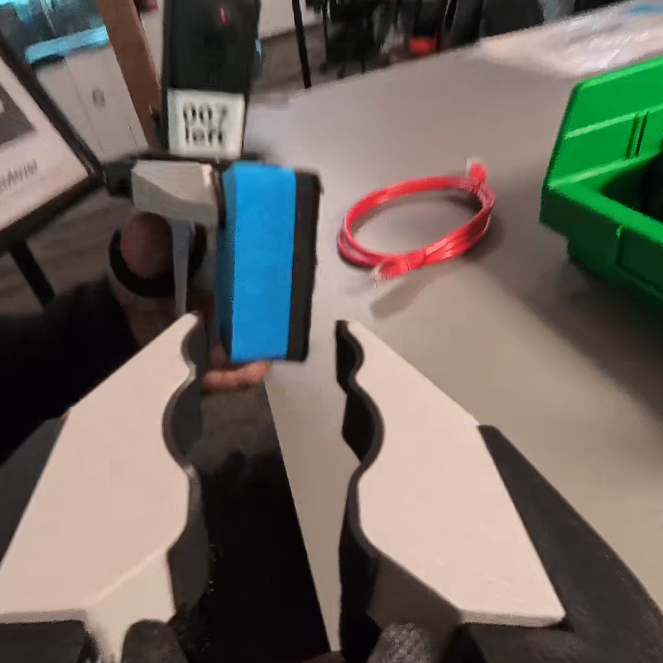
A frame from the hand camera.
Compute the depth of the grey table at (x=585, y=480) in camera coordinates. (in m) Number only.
0.220
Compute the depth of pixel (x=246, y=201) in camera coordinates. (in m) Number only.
0.136
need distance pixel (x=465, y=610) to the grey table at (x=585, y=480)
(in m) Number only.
0.181
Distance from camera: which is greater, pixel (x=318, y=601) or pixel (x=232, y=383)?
pixel (x=232, y=383)
